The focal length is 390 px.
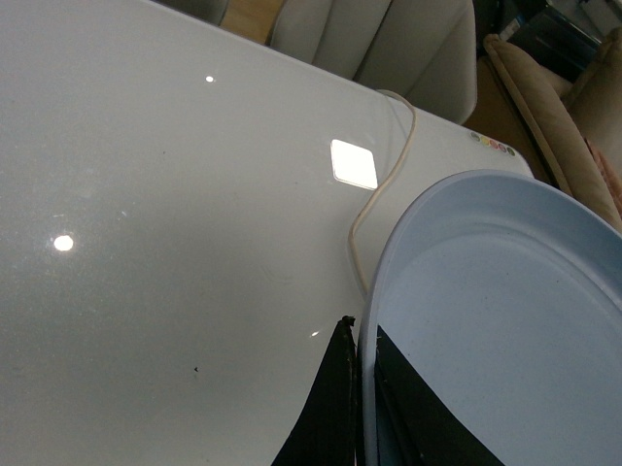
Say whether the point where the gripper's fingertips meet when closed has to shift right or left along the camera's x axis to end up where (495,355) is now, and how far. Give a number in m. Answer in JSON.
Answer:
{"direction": "right", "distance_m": 0.057}

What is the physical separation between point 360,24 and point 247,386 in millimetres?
703

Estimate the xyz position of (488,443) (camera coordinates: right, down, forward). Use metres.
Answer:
(0.055, 0.063, 0.119)

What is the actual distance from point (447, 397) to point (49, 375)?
0.28 m

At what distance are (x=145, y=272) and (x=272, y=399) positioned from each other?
0.16 meters

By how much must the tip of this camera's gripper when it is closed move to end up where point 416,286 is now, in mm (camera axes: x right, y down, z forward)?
(27, -5, 31)

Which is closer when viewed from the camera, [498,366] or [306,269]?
[498,366]

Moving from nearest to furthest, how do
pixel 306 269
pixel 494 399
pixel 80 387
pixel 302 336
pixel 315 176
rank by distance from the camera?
1. pixel 494 399
2. pixel 80 387
3. pixel 302 336
4. pixel 306 269
5. pixel 315 176

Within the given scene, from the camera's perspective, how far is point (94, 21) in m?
0.47

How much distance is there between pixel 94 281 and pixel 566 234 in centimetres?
33.3

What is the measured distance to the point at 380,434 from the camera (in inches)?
3.02

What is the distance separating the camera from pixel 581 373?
154 millimetres

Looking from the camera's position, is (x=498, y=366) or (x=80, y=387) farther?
(x=80, y=387)

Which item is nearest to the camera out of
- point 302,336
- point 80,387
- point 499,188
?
point 499,188

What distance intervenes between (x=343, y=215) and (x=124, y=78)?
1.011ft

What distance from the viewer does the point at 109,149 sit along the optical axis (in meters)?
0.39

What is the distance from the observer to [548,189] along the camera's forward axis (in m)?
0.16

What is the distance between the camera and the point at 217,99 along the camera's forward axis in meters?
0.50

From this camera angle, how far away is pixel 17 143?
354 millimetres

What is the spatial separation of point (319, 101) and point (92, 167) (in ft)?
1.16

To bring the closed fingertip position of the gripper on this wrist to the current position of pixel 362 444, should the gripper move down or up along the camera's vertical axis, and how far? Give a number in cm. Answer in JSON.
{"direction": "down", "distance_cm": 2.1}

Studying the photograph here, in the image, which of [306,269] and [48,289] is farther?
[306,269]

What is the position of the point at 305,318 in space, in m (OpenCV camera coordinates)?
(-0.006, 0.082, 0.396)

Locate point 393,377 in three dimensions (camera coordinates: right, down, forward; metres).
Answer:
(0.016, 0.027, 0.076)

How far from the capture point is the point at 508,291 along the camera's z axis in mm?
158

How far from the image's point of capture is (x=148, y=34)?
506 mm

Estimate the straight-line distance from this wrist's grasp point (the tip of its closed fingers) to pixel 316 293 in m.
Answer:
0.32
